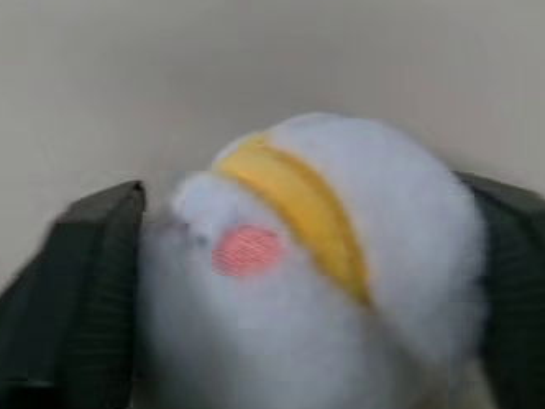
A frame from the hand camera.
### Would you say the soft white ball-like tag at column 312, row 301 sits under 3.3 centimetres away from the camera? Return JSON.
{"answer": false}

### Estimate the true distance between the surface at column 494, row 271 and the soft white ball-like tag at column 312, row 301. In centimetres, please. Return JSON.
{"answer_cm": 2.4}

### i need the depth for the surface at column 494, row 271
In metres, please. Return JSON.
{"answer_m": 0.083}

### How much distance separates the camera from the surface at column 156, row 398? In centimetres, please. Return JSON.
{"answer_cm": 8.1}

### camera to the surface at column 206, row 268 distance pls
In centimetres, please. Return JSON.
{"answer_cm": 7.8}

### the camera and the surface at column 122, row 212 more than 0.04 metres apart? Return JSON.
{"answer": true}

